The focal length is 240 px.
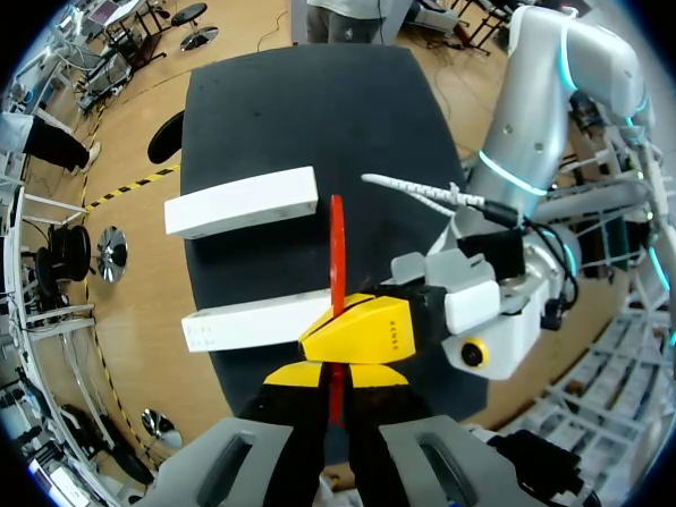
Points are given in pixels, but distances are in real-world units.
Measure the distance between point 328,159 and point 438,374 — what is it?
57.8 centimetres

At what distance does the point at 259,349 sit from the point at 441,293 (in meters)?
0.460

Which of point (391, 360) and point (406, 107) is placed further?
point (406, 107)

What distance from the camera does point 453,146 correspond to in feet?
1.786

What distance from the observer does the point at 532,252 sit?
175mm

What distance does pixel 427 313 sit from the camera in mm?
100

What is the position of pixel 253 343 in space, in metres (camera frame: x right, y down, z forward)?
(-0.138, 0.146, 0.356)

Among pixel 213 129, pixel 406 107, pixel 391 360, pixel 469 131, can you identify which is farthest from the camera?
pixel 469 131

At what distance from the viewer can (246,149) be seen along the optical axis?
0.477 meters

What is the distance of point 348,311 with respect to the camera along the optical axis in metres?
0.110

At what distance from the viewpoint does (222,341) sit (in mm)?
349

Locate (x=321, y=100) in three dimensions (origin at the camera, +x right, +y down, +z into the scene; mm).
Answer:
(-41, -376, 503)

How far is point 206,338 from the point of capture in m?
0.345

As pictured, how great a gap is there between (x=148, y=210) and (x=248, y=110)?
3.914 feet

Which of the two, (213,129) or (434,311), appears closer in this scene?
(434,311)

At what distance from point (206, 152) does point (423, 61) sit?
2.073m

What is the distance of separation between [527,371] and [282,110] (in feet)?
8.154

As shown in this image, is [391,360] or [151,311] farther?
[151,311]

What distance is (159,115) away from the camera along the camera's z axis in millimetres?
1171

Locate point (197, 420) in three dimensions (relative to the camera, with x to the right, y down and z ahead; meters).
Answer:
(-0.953, 1.123, 1.126)

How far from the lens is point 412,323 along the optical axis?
0.324ft

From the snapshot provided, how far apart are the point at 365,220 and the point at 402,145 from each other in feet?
0.699

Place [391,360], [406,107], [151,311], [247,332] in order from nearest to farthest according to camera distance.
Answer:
[391,360], [247,332], [406,107], [151,311]
